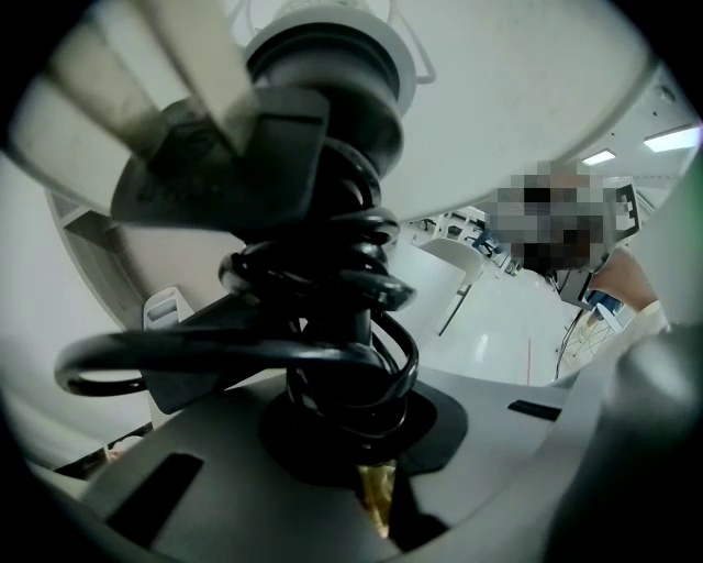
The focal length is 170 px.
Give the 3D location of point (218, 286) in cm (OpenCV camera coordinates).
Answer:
(-37.9, 1.7, 38.9)

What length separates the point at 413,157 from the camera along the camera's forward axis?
0.100 m

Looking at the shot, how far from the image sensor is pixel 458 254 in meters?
0.731

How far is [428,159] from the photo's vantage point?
0.328ft

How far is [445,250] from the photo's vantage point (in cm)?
76.6

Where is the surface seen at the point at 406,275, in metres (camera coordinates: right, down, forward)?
(0.195, -0.018, 0.589)

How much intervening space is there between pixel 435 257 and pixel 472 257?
0.207m

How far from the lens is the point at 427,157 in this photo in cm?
9.9

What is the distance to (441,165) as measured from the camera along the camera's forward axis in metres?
0.101

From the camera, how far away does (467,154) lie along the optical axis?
95 millimetres

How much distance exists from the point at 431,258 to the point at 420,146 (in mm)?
676

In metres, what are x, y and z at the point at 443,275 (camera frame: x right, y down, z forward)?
(0.356, -0.019, 0.612)

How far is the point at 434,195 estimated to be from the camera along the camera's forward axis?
0.112m

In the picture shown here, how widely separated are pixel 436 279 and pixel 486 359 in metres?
1.128

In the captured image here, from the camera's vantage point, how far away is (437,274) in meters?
0.612
